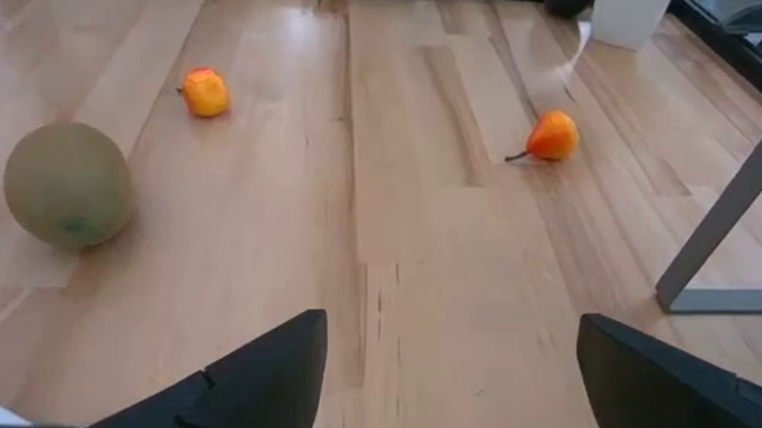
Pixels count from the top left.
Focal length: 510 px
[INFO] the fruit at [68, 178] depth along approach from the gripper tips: 13 cm.
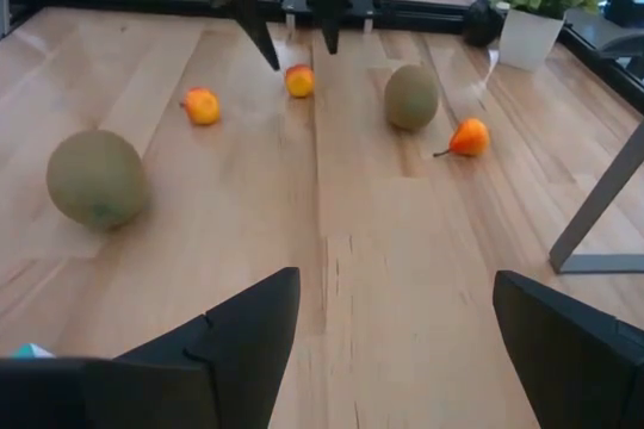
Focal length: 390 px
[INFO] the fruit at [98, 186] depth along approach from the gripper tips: 12 cm.
